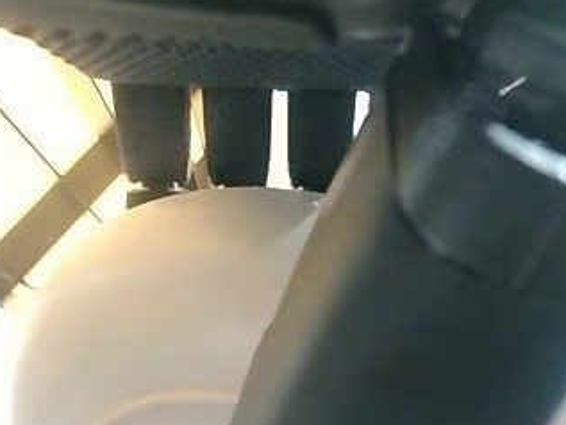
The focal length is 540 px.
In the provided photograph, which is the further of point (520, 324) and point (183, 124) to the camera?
point (183, 124)

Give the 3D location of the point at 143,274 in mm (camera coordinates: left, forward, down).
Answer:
(24, 97, 11)

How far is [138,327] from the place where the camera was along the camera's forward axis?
95mm

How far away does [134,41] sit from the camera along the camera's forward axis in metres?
0.068

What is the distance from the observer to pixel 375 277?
0.056m

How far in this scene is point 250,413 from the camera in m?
0.072

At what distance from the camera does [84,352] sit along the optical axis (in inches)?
3.87

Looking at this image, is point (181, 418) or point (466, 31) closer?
point (466, 31)

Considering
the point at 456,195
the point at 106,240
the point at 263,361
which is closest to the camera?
the point at 456,195

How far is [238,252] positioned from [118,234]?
0.027 metres

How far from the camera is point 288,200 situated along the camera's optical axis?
3.97 inches

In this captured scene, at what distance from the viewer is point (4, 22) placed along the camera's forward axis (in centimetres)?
6.6

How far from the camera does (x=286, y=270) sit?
0.287ft

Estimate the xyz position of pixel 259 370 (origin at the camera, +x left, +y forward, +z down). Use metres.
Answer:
(0.003, 0.073, 0.021)

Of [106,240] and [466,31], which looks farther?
[106,240]

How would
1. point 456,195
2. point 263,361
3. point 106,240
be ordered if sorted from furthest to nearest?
point 106,240, point 263,361, point 456,195

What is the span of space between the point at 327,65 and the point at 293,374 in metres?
0.039

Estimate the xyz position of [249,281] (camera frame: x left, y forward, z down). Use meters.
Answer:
(0.006, 0.090, 0.012)

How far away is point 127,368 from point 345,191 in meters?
0.057

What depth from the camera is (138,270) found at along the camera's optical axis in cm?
9.8

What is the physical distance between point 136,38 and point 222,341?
0.049 meters

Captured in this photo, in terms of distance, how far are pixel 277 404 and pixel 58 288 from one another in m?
0.059
